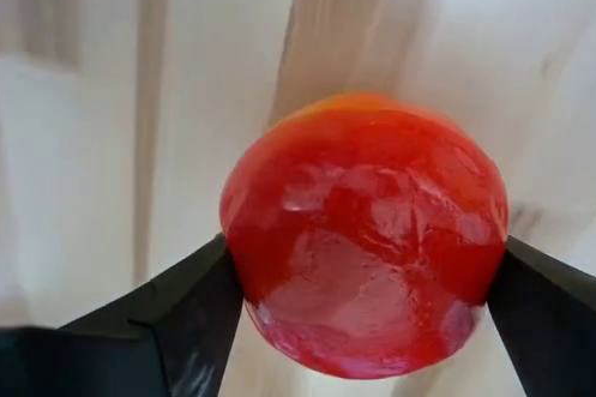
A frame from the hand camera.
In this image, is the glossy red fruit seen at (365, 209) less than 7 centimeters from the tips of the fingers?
Yes.
